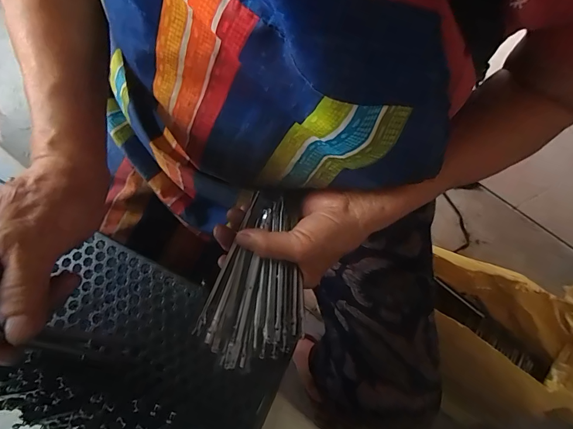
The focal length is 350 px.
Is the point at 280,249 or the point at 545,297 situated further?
the point at 545,297

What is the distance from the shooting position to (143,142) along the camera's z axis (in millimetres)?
391

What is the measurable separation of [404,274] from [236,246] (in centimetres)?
20.5

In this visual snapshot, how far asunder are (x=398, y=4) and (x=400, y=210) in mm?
177

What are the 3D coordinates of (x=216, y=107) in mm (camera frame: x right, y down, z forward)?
(-51, -78, 255)

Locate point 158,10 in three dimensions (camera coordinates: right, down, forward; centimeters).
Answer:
(-7.3, -11.5, 19.6)

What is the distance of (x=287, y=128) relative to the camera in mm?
256

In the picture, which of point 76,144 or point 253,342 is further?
point 253,342

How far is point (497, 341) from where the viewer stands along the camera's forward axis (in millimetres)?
767

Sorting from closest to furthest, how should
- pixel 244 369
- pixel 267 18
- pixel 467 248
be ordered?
pixel 267 18 < pixel 244 369 < pixel 467 248

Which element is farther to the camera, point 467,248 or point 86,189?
point 467,248

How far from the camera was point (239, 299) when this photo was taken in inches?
11.76

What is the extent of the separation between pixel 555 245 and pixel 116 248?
47.28 inches

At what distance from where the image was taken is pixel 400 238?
41.7cm

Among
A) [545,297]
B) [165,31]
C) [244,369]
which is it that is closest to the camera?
[165,31]

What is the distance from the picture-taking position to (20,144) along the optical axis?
3.399 ft

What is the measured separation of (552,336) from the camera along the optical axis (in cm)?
68.2

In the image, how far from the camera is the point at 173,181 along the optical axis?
0.407 metres

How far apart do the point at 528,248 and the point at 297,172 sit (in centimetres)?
104.9

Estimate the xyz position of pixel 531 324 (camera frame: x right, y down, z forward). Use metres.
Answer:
(0.474, 0.213, 0.711)

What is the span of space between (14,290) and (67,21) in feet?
0.671

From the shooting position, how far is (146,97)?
337 mm

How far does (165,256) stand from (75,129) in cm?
26.0
